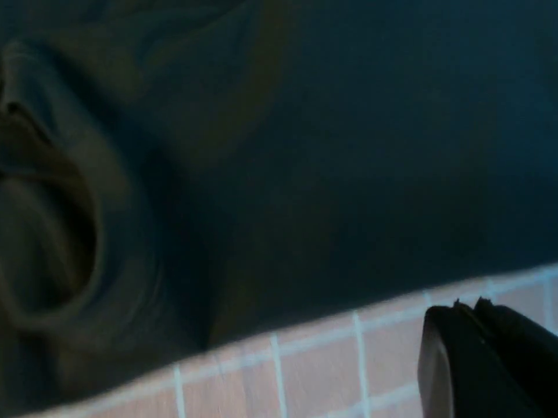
Would you say pixel <399, 158> is behind pixel <239, 245>, depth-wise, from the camera's view? yes
Would you say pixel <292, 113> is behind pixel <439, 27>, depth-wise, from the camera's view? no
Would you say pixel <349, 36> is behind pixel <126, 258>, depth-wise, from the camera's view? yes
Say the depth of pixel <186, 60>. Report lengths in cm. Round it. 23
